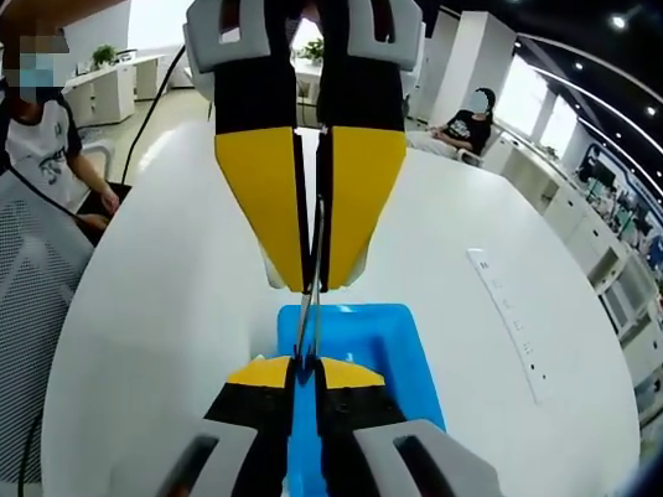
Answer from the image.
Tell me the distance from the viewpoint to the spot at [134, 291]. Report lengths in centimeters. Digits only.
22.0
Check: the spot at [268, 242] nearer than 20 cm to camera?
yes
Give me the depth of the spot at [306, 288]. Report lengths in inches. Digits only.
3.1
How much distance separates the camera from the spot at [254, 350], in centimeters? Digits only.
22.3
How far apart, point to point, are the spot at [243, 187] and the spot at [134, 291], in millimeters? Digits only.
252
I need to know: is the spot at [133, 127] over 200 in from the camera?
no
